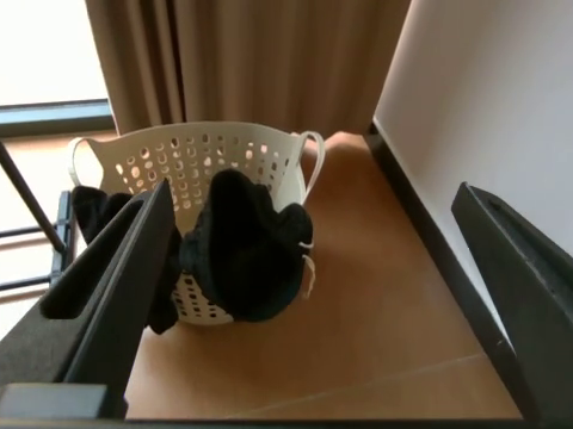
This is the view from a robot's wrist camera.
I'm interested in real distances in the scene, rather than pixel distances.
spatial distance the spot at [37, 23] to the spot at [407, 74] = 1.074 meters.
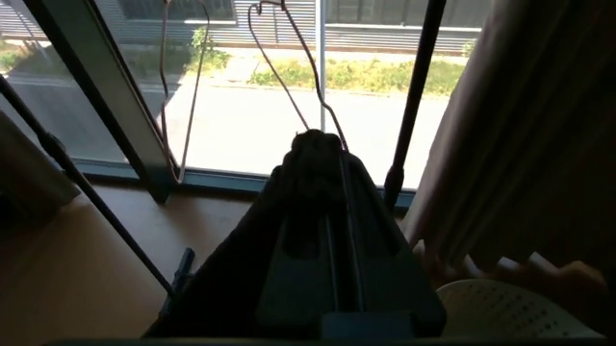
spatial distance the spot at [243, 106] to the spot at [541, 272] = 1.425 meters.
